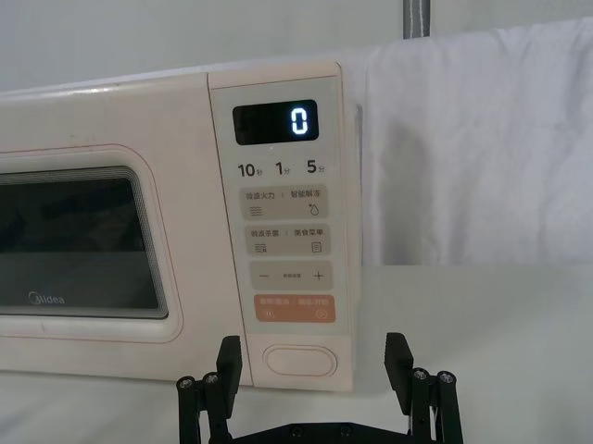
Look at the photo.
Next: overall length of the wide oval button. Roughly is fine.
Answer: 6 centimeters
Estimate the physical length of the orange key from the picture. Roughly is fine.
Answer: 6 centimeters
